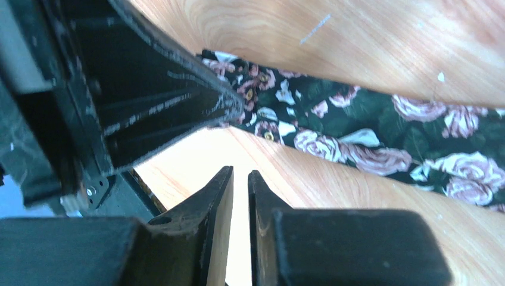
Relative to the gripper, the rose-printed fabric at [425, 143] is on the right.
